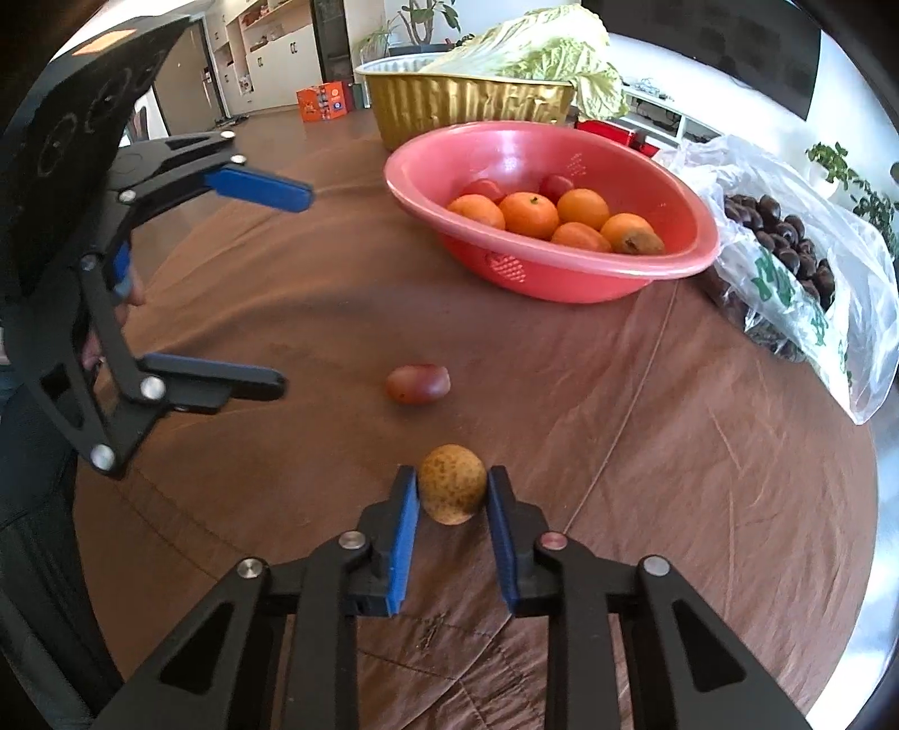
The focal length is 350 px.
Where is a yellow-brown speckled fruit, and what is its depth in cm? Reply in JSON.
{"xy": [450, 472], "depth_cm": 10.8}
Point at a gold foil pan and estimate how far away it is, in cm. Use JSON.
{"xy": [410, 102], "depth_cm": 22.3}
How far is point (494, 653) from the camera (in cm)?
9.5
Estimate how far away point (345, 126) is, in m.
1.804
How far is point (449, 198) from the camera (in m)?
0.203
